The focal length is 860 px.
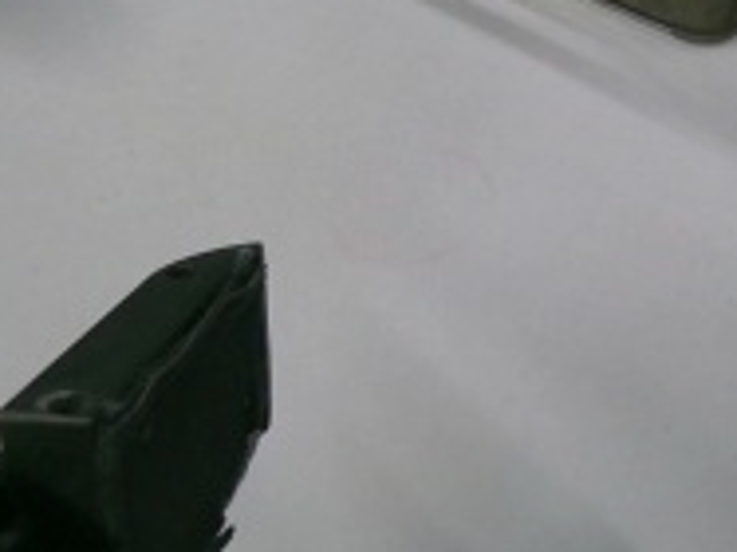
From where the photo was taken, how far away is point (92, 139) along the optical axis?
0.820ft

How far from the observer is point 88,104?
26.3 cm

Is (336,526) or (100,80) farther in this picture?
(100,80)

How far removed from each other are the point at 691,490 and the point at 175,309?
0.098 meters

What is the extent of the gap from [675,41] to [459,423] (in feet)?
0.422

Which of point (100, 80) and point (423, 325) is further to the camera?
point (100, 80)

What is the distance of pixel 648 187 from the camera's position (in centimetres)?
18.8

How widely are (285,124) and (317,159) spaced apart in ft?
0.065

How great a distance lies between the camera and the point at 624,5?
9.20 inches

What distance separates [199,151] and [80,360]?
0.550 feet

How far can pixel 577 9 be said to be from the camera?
24.1 cm

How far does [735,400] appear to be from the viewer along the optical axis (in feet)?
0.486

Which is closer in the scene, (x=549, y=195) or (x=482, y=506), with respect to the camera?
(x=482, y=506)

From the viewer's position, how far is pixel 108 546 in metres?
0.068

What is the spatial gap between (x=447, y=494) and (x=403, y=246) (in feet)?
0.204

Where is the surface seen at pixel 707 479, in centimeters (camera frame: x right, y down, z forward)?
(5.8, 3.5, 14.0)

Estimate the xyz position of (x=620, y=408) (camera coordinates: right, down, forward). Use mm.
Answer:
(46, 24, 153)

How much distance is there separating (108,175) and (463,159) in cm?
9.5

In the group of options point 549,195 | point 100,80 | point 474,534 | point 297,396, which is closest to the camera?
point 474,534

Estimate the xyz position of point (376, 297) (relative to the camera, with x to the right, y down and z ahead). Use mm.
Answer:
(2, 4, 186)

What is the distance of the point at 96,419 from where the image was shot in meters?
0.065

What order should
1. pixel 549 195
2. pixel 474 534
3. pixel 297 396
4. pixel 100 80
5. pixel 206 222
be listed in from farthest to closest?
pixel 100 80 → pixel 206 222 → pixel 549 195 → pixel 297 396 → pixel 474 534

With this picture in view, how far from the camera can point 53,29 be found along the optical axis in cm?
30.0
